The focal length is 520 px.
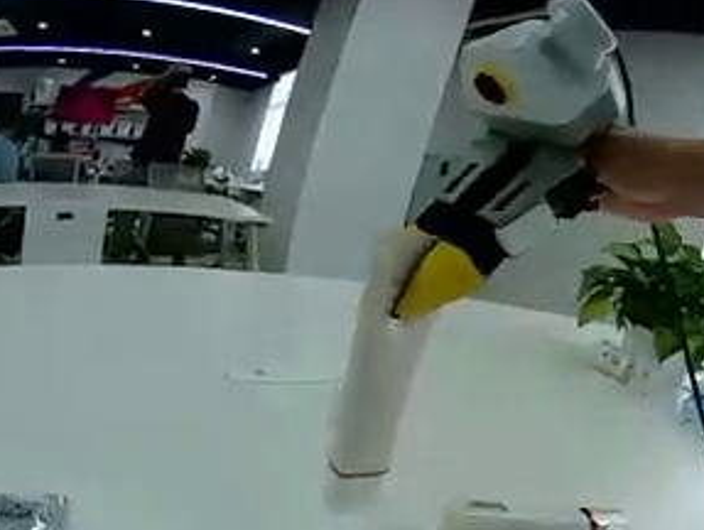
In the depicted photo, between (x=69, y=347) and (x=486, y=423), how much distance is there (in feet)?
1.76

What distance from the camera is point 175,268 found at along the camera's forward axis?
107.9 cm

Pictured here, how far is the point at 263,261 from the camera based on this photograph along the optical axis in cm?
311.8

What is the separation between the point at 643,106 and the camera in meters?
2.57

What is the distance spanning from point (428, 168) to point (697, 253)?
290.6 cm

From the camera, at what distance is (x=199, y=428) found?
457mm

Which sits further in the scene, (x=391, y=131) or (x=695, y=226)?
(x=391, y=131)

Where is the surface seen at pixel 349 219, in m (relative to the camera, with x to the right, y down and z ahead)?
(-0.018, -0.262, 2.980)

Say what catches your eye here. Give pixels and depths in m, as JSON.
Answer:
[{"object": "white bench", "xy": [148, 418], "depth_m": 0.455}, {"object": "tall white tube", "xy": [371, 381], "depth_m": 0.291}]

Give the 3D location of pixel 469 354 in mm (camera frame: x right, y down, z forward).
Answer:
(210, 158, 902)

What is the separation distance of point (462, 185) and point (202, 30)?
6.07 m

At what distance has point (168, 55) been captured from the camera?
5854 millimetres

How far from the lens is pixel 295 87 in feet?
10.31

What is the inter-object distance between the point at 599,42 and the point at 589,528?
359mm

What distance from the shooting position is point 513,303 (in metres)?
3.11

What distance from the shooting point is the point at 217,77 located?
20.127 ft

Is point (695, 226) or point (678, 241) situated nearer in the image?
point (678, 241)

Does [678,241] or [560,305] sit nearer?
[678,241]
